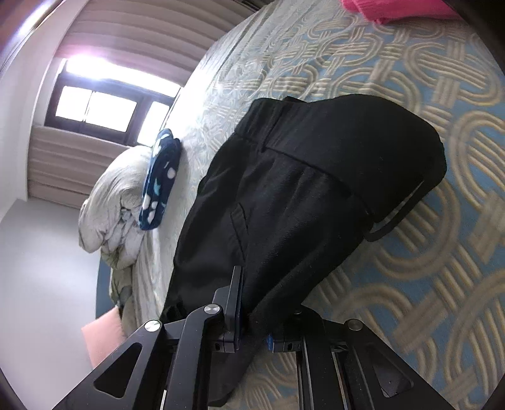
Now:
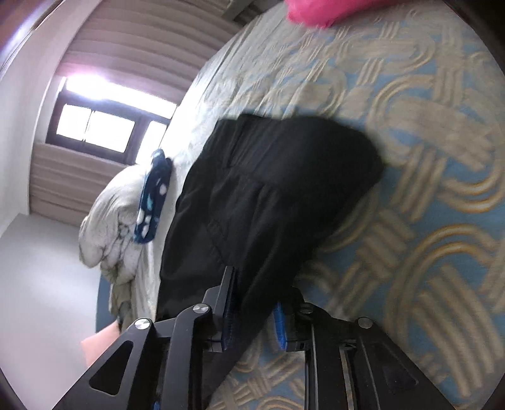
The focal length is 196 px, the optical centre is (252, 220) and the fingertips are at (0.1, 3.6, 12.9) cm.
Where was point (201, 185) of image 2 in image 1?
[230, 168]
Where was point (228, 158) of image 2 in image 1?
[264, 140]
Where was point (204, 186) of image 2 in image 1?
[234, 169]
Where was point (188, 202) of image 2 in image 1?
[214, 185]
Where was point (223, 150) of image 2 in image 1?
[259, 132]
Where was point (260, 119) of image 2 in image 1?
[306, 103]
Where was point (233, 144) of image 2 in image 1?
[270, 125]
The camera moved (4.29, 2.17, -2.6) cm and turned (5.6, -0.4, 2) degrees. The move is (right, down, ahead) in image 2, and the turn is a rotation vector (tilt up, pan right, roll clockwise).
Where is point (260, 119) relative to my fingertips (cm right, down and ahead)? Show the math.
Same point in image 1: (306, 103)
Lens distortion: too large to triangulate
Estimated depth ≈ 17.4 cm
Right of the camera ≈ 0.8 cm
Down from the camera ≈ -9.9 cm
From the fingertips = (right, down, depth) - fingertips = (0.8, -9.9, 17.4) - (0.1, 3.6, 12.9) = (0.7, -13.5, 4.5) cm
Between the fingers? no
